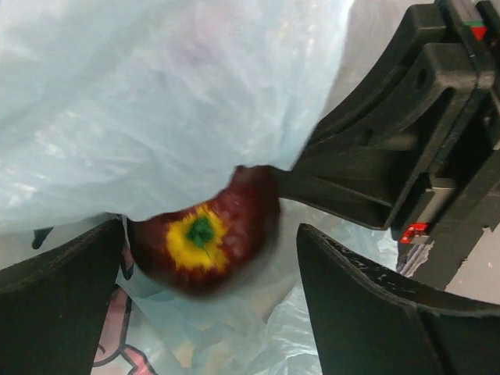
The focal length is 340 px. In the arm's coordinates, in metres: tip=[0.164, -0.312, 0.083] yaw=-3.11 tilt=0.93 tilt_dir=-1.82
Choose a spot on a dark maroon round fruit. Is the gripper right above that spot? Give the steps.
Dark maroon round fruit: at (206, 238)
Where the gripper would land: (209, 229)
Offset right in the image ≈ -0.003 m
Offset up in the image ≈ -0.003 m
Image right, in the arm's axes = (cos(yaw), sin(yaw)) = (cos(-3.11), sin(-3.11)) = (-1.000, -0.032)
Image up, in the arm's axes = (-sin(yaw), cos(yaw)) = (0.032, -1.000)
Move = offset right · image right + offset up · image up = -0.003 · (-1.000, -0.032) + (-0.003) · (0.032, -1.000) = (0.003, 0.003) m
Target = tip + move = (0.164, -0.312) + (0.003, 0.003) = (0.167, -0.309) m
Length of the move = √(0.003² + 0.003²) = 0.004 m
Lined up (within 0.02 m)? 0.004 < 0.02, so yes
